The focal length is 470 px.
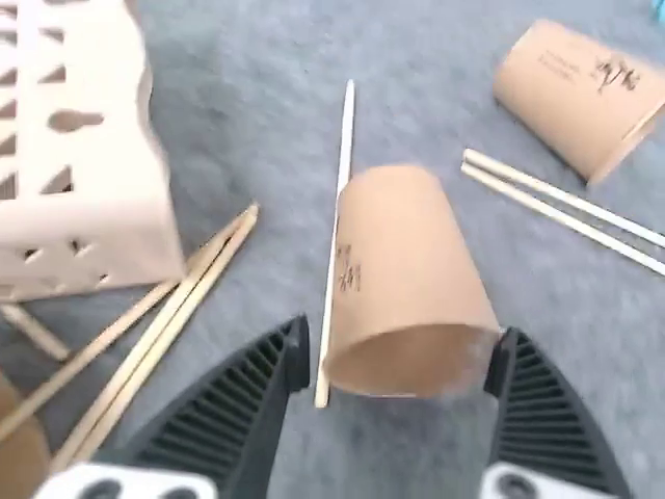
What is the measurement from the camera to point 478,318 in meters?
0.16

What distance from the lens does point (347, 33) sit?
310 millimetres

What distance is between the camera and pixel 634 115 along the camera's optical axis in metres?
0.25

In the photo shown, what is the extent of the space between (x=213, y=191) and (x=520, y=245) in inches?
6.77

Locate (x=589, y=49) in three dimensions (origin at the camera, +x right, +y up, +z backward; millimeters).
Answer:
(139, 113, -265)

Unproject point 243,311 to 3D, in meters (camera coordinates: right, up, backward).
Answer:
(-0.048, -0.029, -0.224)

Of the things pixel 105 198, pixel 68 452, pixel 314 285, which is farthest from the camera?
pixel 314 285

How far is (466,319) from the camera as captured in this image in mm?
159

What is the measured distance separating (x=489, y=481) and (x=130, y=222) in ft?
0.47

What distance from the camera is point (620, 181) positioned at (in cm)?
30.1

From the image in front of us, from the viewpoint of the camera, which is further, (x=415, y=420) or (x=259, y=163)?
(x=259, y=163)

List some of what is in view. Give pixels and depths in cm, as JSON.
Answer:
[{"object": "brown paper cup", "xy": [405, 270], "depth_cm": 17.1}]

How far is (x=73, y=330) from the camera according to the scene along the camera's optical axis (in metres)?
0.21

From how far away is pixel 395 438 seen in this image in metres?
0.21

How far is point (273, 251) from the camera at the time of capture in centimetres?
23.9

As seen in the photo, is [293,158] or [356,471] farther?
[293,158]

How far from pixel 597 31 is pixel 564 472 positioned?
38.7 cm

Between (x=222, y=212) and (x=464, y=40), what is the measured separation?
0.21 metres
